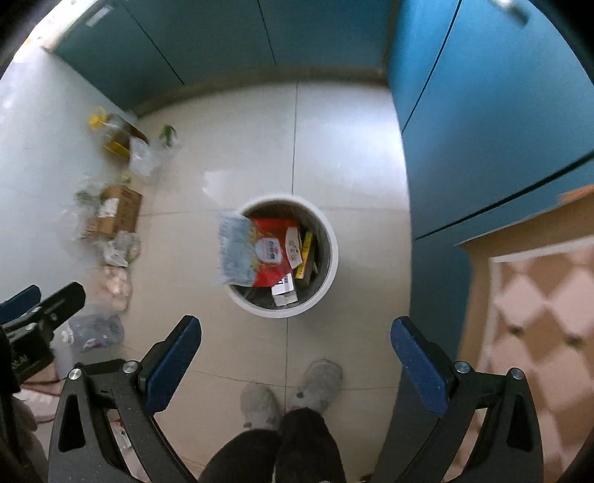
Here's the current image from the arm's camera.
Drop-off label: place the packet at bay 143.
### What's the camera's distance to the surface at (263,222), in centimeters? Roughly is fine. Write numbers in words.
forty-nine centimetres

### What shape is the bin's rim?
The bin's rim is round.

### For this image, determine the depth of the white bin at (332,256). Use centimeters. Roughly is fine. Write numbers in words.
forty-two centimetres

### What's the spatial distance between the surface at (354,254) and the red snack bag at (273,253), in centimeters? Roughly is fine. Write numbers in words.
twenty-seven centimetres

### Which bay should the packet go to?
The packet should go to bay 143.

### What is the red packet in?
Bin

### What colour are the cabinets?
The cabinets are blue.

